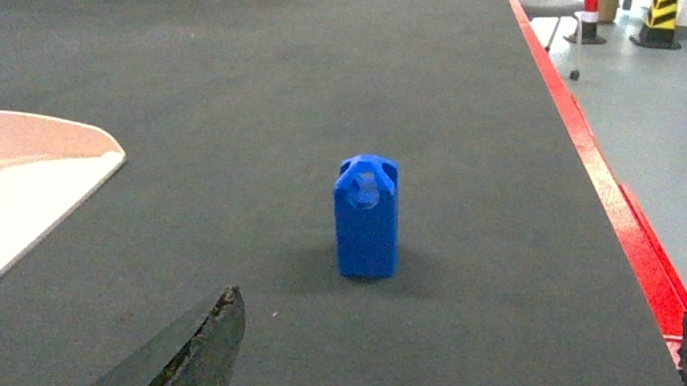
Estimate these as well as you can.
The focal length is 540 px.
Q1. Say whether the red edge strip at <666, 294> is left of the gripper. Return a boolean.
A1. false

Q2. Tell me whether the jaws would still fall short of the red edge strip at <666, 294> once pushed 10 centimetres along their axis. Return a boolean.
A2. true

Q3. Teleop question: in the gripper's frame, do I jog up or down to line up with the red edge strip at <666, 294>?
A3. down

